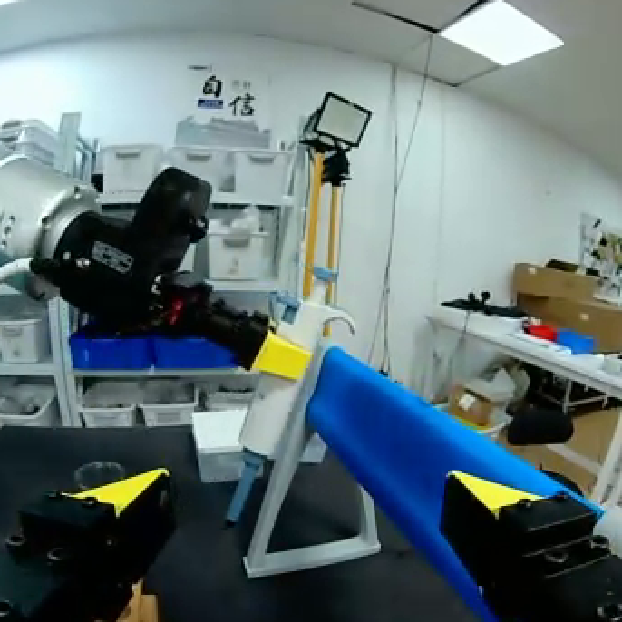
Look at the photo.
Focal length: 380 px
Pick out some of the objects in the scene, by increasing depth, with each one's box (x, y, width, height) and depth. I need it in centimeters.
white storage bin: [192, 410, 55, 72], 57.6 cm
white storage bin: [98, 145, 65, 49], 148.4 cm
blue plastic bin: [69, 332, 85, 38], 159.6 cm
white storage bin: [169, 147, 65, 45], 163.5 cm
blue plastic bin: [557, 330, 40, 24], 163.9 cm
white storage bin: [234, 149, 58, 54], 171.1 cm
white storage bin: [207, 228, 67, 51], 171.2 cm
blue plastic bin: [152, 337, 84, 33], 173.0 cm
white storage bin: [80, 383, 61, 45], 183.4 cm
white storage bin: [141, 381, 55, 45], 201.0 cm
cardboard box: [513, 263, 87, 38], 275.7 cm

